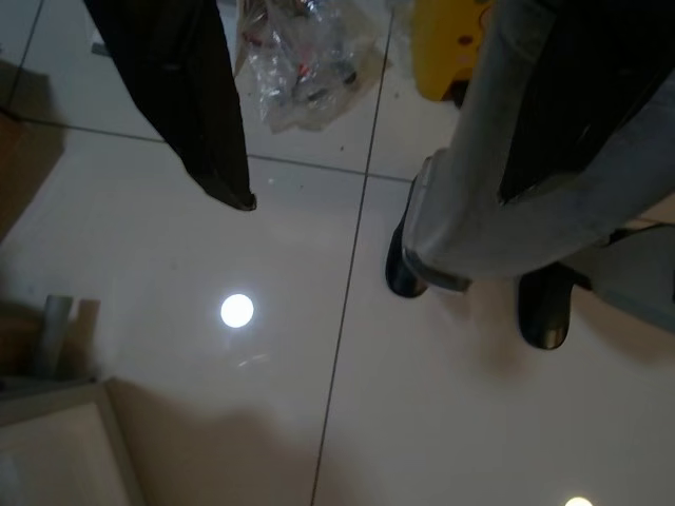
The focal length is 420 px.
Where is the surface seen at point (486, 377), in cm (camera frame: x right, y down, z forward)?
(21.2, 16.8, 59.4)

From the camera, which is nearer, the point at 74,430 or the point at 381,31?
the point at 74,430

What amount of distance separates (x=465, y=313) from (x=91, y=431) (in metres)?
0.52

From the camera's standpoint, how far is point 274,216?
2.058ft

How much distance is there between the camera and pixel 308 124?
25.70 inches

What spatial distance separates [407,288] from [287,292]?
0.570 feet

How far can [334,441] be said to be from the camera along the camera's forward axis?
1.912 feet

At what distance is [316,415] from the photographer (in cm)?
58.7

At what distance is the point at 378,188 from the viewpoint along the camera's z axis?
0.63 meters

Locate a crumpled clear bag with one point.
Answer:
(301,47)

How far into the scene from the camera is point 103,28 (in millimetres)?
62

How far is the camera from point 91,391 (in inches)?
21.16

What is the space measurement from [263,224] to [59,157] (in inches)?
13.07

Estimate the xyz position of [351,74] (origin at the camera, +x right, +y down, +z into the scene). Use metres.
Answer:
(0.021, -0.291, 0.653)

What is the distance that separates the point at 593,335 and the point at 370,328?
32.4 cm

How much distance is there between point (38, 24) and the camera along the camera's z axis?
66.7 centimetres
